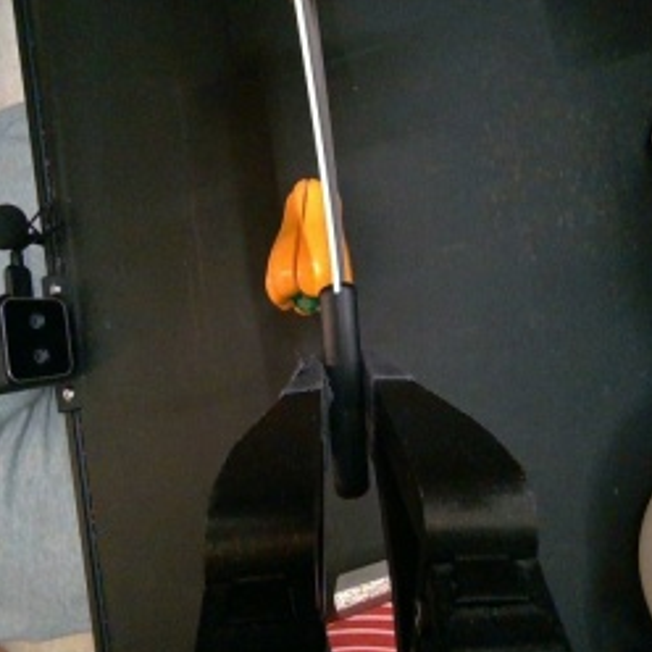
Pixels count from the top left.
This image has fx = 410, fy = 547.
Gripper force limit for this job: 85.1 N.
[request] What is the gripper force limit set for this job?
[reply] 85.1 N
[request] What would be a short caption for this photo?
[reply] Robot gripper holding a knife over a pepper
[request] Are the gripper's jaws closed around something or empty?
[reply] The jaws are closed around a black handle.
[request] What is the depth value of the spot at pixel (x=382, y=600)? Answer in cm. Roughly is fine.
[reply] Roughly 25 cm
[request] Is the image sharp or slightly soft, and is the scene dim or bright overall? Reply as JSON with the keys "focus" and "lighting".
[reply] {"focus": "slightly soft", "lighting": "dim"}
